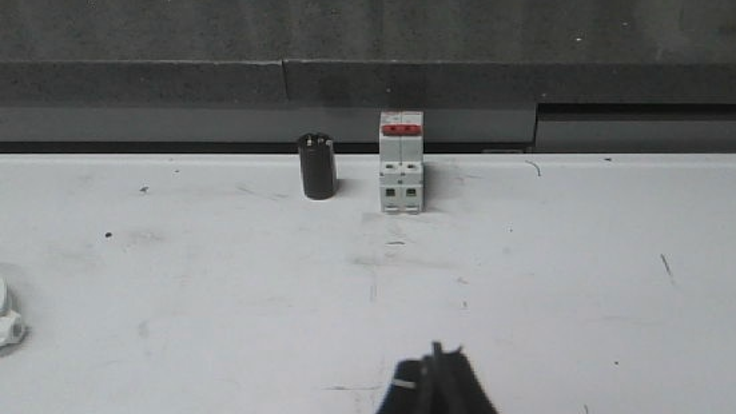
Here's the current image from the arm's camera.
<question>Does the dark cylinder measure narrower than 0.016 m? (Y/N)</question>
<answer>N.</answer>
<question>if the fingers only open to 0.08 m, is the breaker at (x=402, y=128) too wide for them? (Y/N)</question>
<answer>N.</answer>
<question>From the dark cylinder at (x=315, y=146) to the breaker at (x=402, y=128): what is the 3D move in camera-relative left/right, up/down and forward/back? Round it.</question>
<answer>Right 0.07 m, up 0.01 m and back 0.02 m.</answer>
